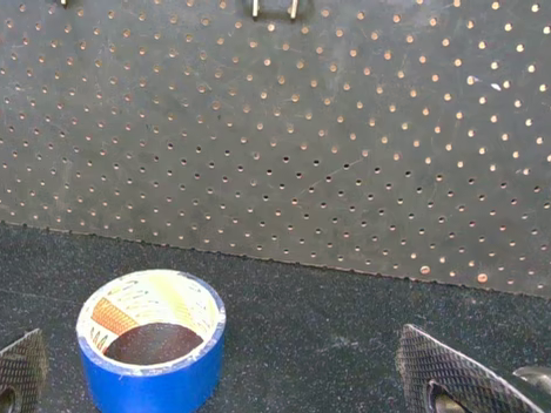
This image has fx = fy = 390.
The lateral correction needed for the blue tape roll at (152, 345) is to the left.
For the fingertips to be even with the blue tape roll at (152, 345), the arm must advance 12.6 centimeters.
In the wrist camera image, pointing straight at the blue tape roll at (152, 345) requires the gripper to move down.
